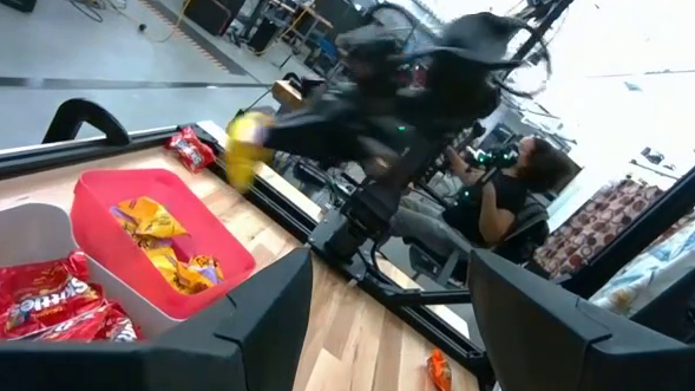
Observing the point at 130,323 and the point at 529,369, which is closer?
the point at 529,369

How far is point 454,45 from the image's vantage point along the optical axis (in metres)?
0.330

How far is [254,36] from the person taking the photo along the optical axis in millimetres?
5239

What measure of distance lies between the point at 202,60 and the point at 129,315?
4.252m

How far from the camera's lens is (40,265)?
0.338 meters

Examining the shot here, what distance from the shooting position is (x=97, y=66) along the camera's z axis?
263.0 centimetres

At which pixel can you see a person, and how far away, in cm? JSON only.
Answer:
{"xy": [512, 199], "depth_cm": 194.3}

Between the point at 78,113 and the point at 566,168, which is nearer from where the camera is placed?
the point at 78,113

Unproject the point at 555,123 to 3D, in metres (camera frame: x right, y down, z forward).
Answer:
(2.559, -0.887, 4.613)

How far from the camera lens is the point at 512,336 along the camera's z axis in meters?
0.081

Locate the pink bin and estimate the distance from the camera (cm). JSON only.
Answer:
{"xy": [157, 241], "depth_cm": 47.0}

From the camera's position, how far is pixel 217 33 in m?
4.927

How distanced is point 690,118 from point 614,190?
1.142 m

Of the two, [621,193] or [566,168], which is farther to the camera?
[621,193]

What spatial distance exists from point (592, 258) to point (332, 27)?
5118mm

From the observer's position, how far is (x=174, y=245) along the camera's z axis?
0.506 metres

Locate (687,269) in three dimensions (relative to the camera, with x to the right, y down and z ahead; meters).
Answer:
(1.783, 0.389, 1.919)

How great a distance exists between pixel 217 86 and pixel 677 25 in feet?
13.474

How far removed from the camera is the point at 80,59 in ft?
8.424
